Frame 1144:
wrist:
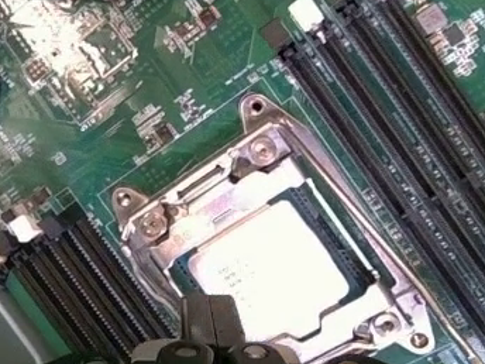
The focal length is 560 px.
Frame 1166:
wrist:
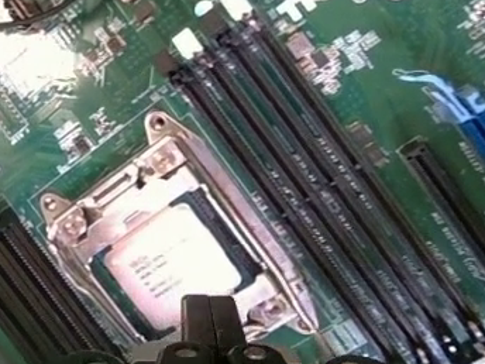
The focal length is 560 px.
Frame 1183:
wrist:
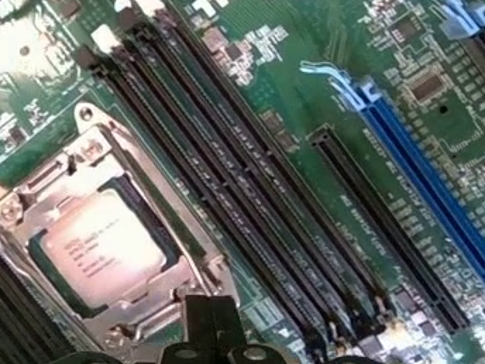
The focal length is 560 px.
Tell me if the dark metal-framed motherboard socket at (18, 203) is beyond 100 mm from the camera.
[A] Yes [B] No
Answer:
A
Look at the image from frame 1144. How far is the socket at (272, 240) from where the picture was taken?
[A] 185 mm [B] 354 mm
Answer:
A
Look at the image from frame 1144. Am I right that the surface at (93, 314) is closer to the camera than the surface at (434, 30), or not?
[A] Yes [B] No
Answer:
B
